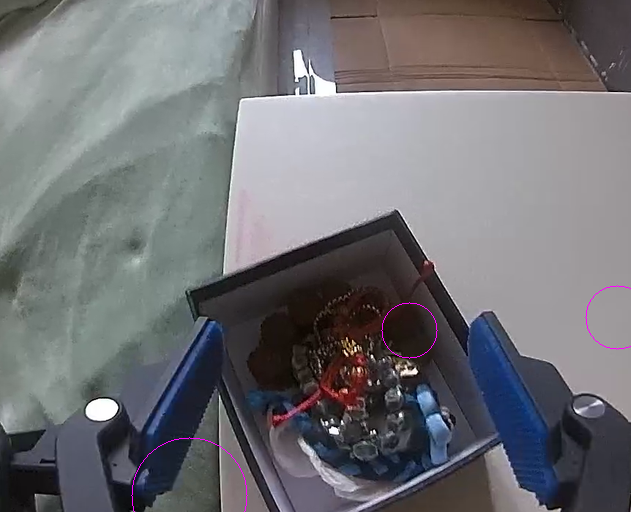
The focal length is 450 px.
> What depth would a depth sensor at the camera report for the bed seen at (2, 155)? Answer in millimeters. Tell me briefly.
Maybe 320 millimetres.
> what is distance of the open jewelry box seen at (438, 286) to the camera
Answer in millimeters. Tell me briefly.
It's about 193 millimetres away.
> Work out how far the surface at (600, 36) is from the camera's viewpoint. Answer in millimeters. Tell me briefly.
886 millimetres or so.
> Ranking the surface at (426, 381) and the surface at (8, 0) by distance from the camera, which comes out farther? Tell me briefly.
the surface at (8, 0)
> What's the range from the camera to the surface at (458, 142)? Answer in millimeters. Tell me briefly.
Depth: 299 millimetres.
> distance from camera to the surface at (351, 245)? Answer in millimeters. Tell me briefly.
Roughly 210 millimetres.
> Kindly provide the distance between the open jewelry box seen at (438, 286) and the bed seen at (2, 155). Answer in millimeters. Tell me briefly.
Around 368 millimetres.
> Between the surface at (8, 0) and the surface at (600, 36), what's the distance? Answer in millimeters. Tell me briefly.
Somewhere around 1267 millimetres.
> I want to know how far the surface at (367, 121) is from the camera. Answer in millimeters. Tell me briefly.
It's roughly 312 millimetres from the lens.
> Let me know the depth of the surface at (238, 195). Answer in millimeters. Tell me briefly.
That's 287 millimetres.
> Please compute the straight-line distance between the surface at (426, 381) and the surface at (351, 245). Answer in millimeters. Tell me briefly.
~73 millimetres
